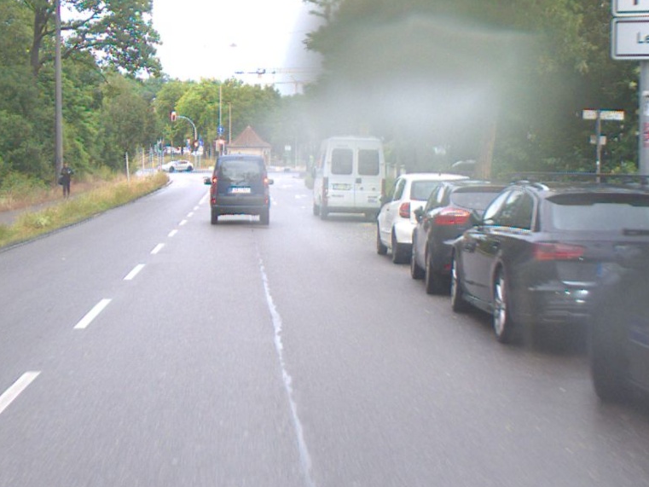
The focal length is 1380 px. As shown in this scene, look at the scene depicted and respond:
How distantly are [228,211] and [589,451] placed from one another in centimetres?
3006

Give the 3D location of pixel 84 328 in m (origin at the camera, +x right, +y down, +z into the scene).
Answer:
(-2.30, 0.78, 13.11)

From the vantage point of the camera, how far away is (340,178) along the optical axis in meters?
42.0

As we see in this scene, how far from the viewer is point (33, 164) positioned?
70434 mm

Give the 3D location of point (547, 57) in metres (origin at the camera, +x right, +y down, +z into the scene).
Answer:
(5.63, -4.47, 34.76)

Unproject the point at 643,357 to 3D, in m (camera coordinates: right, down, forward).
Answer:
(2.10, 0.72, 9.23)

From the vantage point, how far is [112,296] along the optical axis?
16271mm

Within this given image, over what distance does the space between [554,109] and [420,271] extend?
1886 cm

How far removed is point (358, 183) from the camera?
42037 mm

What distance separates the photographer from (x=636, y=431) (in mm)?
8354

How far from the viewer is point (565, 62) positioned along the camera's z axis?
37614 millimetres

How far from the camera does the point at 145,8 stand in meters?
76.6

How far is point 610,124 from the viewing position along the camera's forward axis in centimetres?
3860

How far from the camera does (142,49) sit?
255 feet
